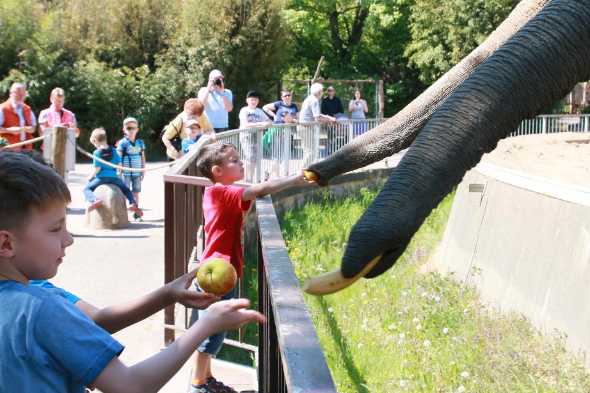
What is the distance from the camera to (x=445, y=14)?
1502 inches

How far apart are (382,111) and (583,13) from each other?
2703cm

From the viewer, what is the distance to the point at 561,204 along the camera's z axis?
7.75m

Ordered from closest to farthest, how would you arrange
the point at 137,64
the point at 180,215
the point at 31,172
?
1. the point at 31,172
2. the point at 180,215
3. the point at 137,64

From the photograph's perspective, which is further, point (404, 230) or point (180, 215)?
point (180, 215)

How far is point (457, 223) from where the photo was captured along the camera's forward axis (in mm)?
11515

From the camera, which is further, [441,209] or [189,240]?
[441,209]

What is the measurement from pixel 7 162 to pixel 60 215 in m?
0.19

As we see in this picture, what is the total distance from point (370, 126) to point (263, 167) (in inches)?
256

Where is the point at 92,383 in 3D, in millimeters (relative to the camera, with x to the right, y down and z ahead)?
(-494, 458, 1878)

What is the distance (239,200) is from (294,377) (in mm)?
2969

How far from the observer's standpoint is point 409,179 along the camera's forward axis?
7.83 feet

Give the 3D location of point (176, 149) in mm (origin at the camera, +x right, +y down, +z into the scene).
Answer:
(-1853, -740, 11960)

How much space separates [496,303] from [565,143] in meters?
8.46

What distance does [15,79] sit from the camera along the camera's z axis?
26234mm

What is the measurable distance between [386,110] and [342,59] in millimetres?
4375

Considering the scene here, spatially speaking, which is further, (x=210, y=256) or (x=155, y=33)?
(x=155, y=33)

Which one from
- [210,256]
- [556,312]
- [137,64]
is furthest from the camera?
[137,64]

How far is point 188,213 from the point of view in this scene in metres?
6.42

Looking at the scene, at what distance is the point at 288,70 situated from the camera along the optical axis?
36224 mm

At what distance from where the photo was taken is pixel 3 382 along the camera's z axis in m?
1.90

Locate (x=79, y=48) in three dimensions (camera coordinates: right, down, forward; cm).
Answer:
(-836, -577, 2979)

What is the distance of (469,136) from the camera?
2.49 meters
